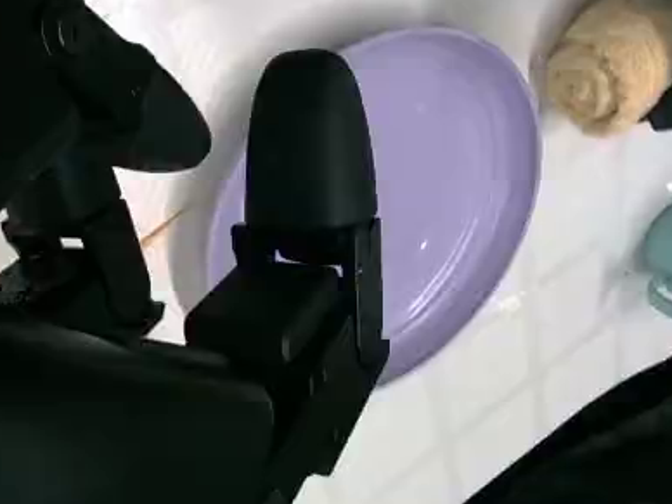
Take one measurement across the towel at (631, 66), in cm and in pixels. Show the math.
Actual size ≈ 5.5 cm
Edges: (579, 14), (661, 96)
Apparent size = √((661 - 579)² + (96 - 14)²) = 116 px
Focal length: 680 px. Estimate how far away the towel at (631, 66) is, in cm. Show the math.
Depth = focal length · actual size / apparent size = 680 · 5.5 / 116 = 32.2 cm
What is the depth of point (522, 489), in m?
0.748
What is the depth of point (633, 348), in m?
0.478
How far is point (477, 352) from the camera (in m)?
0.415
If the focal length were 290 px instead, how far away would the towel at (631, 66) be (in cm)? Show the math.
Depth = focal length · actual size / apparent size = 290 · 5.5 / 116 = 13.8 cm
